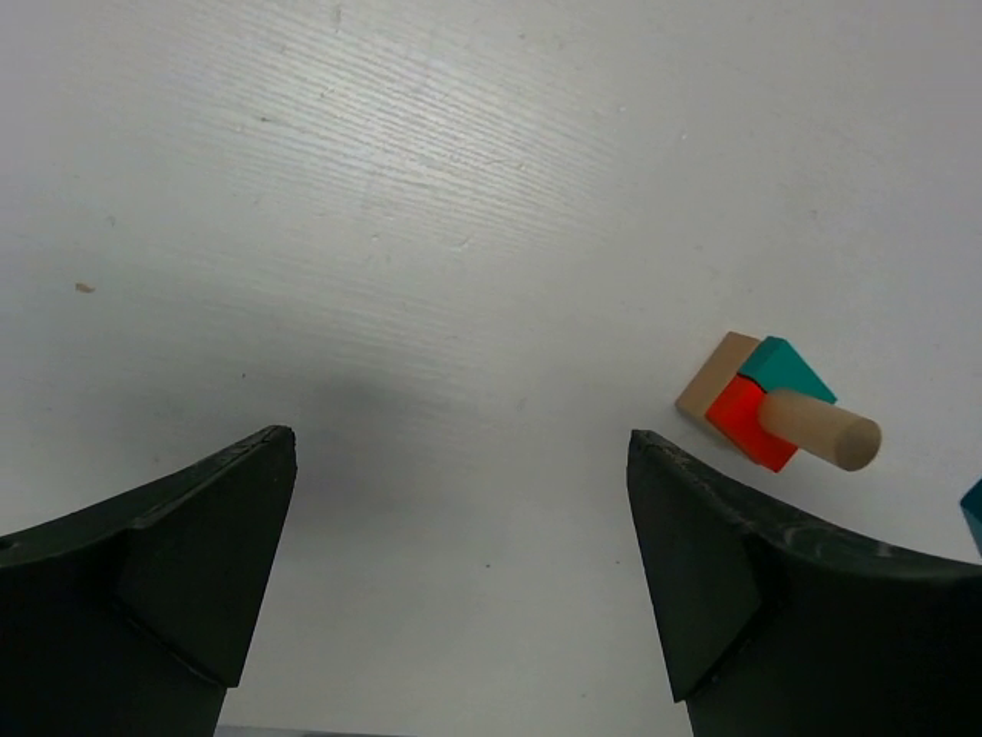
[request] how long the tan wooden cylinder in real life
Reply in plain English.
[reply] The physical length of the tan wooden cylinder comes to roughly 52 mm.
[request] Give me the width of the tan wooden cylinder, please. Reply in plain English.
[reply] In reality, the tan wooden cylinder is 23 mm wide.
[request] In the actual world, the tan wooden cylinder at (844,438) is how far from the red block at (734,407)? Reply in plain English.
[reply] The vector from the tan wooden cylinder at (844,438) to the red block at (734,407) has a length of 53 mm.
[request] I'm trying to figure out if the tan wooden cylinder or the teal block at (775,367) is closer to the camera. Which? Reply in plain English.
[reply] Of the tan wooden cylinder and the teal block at (775,367), the camera is closer to the tan wooden cylinder.
